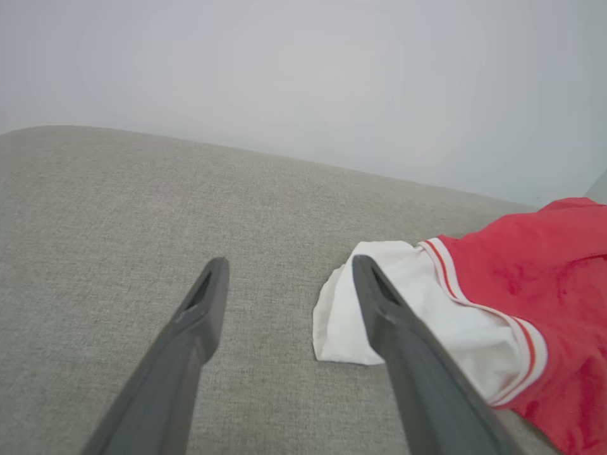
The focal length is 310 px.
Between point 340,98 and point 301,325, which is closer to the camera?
point 301,325

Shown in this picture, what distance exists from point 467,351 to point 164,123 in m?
0.492

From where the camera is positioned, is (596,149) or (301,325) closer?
(301,325)

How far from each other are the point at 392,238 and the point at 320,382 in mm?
154

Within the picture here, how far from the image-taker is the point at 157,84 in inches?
17.48

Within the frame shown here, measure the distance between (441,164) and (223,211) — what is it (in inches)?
18.32

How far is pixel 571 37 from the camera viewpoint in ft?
1.559

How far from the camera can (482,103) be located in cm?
52.4

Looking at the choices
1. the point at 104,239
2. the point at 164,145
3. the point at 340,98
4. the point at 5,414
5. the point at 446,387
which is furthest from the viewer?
the point at 340,98

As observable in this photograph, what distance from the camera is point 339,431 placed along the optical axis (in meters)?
0.161

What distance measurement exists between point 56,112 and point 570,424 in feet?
2.177

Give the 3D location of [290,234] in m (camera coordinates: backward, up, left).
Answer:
(-0.266, -0.006, 0.011)

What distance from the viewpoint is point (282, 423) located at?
0.518ft

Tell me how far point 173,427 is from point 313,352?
0.136 meters

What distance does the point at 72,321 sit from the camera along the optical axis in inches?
6.78

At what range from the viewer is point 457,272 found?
23.7cm

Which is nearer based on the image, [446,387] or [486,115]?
[446,387]

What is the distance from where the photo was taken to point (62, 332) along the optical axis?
6.55 inches

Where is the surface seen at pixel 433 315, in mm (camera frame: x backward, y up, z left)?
(-192, -53, -78)

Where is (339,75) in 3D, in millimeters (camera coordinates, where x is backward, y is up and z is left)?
(-466, 229, -53)

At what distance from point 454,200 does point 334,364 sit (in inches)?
11.61

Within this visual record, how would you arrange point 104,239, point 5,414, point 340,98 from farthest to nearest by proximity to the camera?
1. point 340,98
2. point 104,239
3. point 5,414

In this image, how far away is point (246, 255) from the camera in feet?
0.774
